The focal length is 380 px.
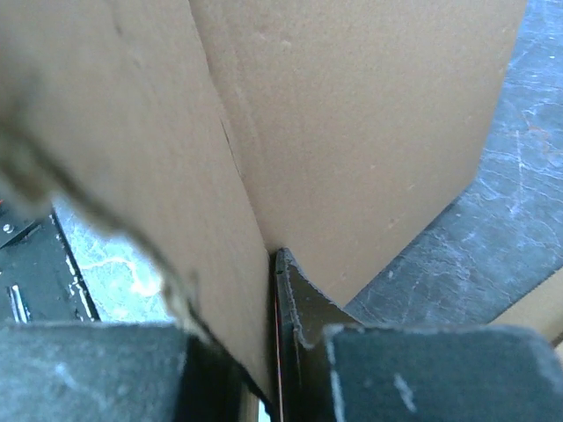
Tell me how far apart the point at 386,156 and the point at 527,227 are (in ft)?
0.628

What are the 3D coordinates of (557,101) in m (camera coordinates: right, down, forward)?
(0.241, -0.096, 0.335)

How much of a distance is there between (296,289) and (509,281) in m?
0.242

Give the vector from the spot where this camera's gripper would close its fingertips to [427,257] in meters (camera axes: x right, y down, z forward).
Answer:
(0.119, 0.019, 0.151)

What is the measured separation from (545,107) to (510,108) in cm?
2.7

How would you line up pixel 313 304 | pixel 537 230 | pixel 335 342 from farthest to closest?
pixel 537 230, pixel 313 304, pixel 335 342

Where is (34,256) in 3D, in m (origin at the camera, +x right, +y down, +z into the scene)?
(-0.273, 0.050, 0.412)

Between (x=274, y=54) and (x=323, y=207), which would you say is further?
(x=323, y=207)

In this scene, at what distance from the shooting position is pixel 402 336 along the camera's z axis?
3.3cm

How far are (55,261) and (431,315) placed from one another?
37.3 cm

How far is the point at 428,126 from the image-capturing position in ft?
0.605

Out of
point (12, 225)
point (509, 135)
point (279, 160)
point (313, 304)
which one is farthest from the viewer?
point (12, 225)

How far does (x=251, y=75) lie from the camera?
0.093 m

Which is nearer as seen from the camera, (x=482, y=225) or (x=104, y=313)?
(x=482, y=225)

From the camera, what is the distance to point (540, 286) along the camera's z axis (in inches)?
10.19

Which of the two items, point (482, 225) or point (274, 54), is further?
point (482, 225)

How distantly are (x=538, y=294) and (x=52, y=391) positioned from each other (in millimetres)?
301

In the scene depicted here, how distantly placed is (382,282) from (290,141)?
0.216 meters

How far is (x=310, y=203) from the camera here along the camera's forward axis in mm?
138

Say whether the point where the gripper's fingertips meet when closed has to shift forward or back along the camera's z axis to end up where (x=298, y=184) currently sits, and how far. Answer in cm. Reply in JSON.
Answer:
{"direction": "back", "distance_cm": 2.3}

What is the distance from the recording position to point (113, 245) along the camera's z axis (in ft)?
1.273

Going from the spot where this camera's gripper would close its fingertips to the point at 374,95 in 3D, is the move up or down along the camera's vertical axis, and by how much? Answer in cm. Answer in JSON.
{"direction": "up", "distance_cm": 5.8}

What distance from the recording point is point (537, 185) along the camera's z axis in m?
0.304

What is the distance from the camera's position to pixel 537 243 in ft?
0.930

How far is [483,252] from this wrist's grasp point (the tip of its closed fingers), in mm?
213

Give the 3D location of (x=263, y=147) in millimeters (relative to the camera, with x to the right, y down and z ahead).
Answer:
(-5, -18, 107)

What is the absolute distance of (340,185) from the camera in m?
0.148
